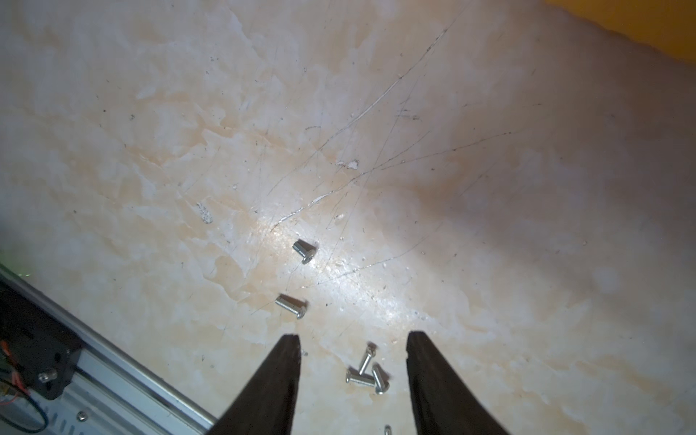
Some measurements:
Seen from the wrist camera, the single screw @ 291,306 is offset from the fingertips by 4.5 cm left.
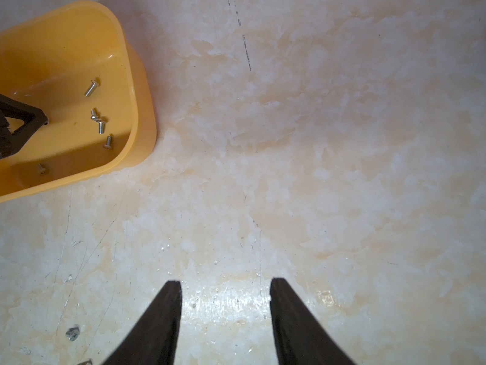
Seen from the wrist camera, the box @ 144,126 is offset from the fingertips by 8.2 cm left.
